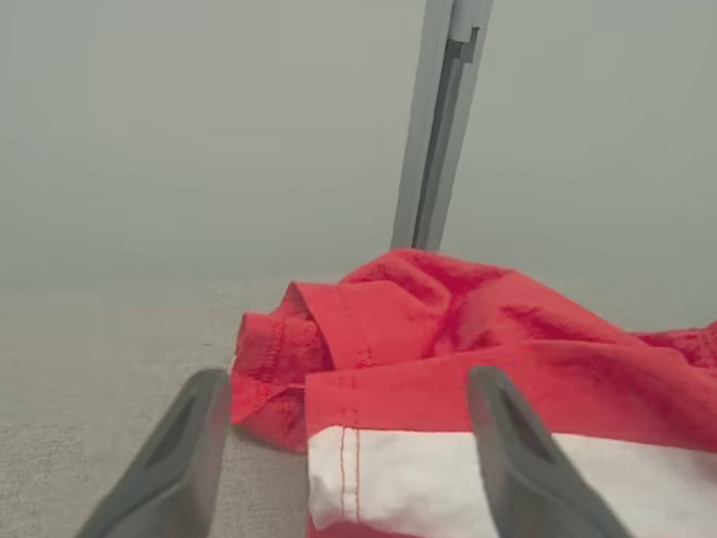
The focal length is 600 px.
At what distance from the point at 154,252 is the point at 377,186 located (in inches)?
9.95

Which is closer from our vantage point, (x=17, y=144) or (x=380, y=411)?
(x=380, y=411)

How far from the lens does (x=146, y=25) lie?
1.767 ft

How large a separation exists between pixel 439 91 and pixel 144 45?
1.010ft

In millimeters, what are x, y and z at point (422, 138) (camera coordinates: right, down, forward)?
(71, -144, 677)

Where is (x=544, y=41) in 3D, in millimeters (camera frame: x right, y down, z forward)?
(203, -248, 667)

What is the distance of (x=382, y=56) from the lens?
2.030ft

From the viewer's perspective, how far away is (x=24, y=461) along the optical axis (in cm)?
21.3

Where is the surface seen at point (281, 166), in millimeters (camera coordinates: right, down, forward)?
(-81, -107, 635)

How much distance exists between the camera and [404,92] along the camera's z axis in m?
0.643

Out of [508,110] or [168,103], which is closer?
[168,103]

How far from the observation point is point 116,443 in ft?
0.739

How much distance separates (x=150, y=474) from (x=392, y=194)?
0.629 metres

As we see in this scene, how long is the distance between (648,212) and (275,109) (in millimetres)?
524

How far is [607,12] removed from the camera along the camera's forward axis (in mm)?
669

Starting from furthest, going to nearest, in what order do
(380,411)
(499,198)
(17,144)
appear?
(499,198), (17,144), (380,411)

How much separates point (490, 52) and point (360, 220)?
229mm

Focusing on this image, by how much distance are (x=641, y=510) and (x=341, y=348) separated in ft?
0.400

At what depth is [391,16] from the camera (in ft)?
1.979

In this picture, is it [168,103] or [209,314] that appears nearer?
[209,314]

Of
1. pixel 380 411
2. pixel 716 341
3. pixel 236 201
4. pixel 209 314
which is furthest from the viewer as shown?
pixel 236 201

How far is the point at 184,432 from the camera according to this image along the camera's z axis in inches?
3.35

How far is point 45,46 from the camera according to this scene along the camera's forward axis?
520 millimetres
